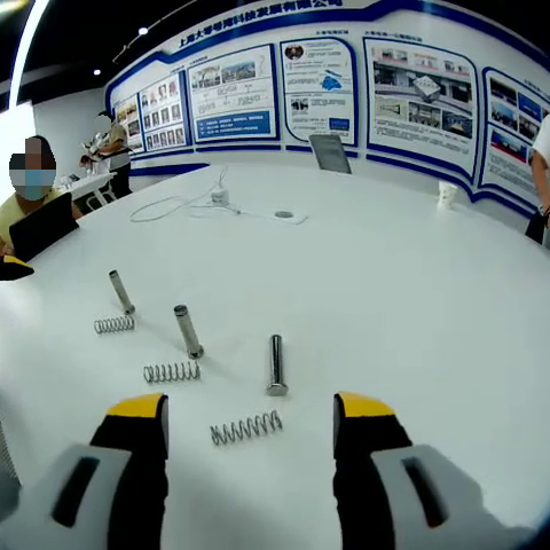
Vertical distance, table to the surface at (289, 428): 0.0 inches.
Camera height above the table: 7.2 inches.
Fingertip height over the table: 2.3 inches.
